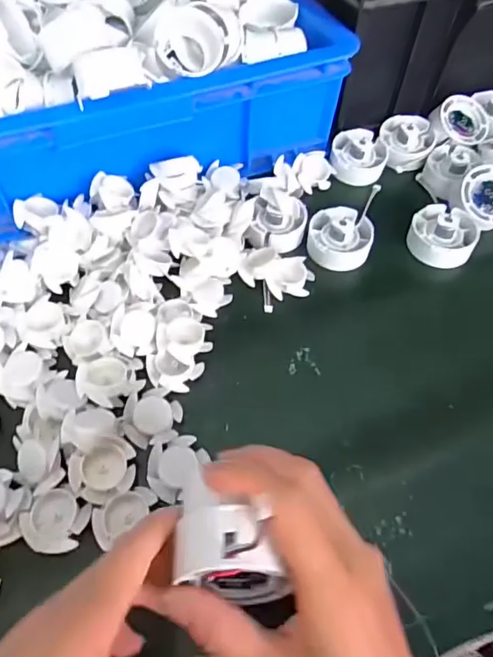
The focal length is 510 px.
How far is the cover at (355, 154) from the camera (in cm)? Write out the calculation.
Endpoints: (358, 128), (358, 187)
Physical size ≈ 5.9 cm
Apparent size = 187 − 128 = 59 px
Depth = focal length × physical size ÷ apparent size = 510 × 5.9 ÷ 59 = 51.0 cm
